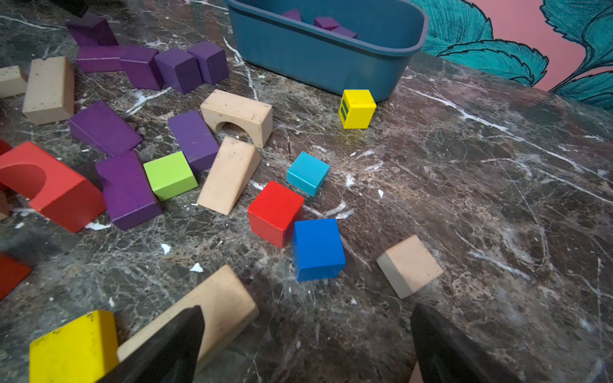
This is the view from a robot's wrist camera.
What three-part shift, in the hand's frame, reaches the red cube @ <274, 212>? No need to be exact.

Left by 21 mm, up by 14 mm, forward by 63 mm.

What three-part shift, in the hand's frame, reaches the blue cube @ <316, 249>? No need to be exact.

Right by 7 mm, up by 0 mm, forward by 45 mm.

